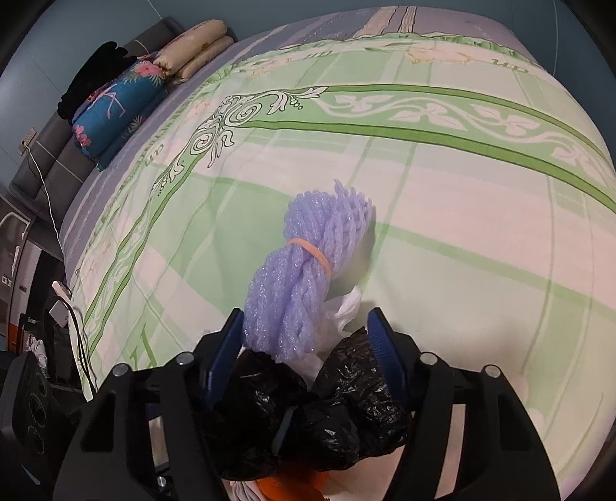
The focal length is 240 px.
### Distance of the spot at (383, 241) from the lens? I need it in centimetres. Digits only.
15.9

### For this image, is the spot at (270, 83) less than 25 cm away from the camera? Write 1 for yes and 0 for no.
0

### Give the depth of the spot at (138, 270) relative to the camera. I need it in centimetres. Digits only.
26.6

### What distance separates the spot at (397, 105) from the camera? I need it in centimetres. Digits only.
20.4

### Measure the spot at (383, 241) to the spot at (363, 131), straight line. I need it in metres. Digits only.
0.122

